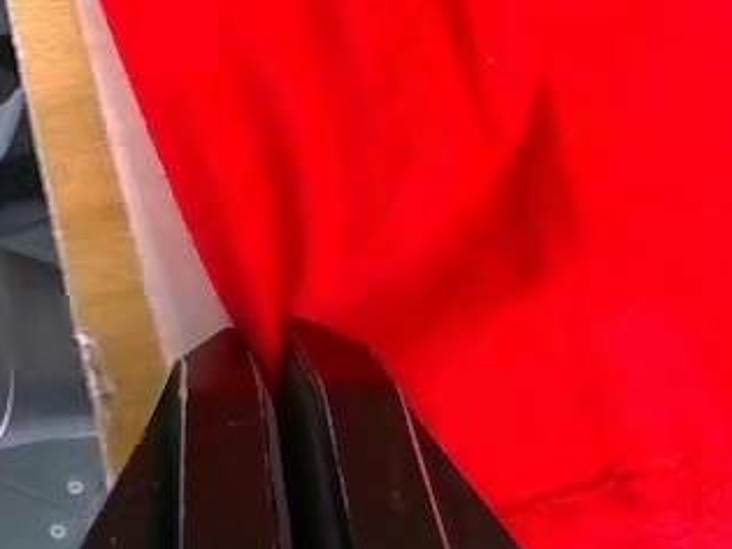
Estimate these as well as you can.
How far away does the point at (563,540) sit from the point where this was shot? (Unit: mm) Around 100 millimeters
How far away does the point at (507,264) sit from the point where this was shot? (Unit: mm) Around 108 millimeters
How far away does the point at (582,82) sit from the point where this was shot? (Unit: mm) Around 115 millimeters
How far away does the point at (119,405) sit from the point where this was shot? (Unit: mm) Around 100 millimeters
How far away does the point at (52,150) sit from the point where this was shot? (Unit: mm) Around 103 millimeters
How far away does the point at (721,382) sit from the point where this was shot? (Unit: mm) Around 107 millimeters
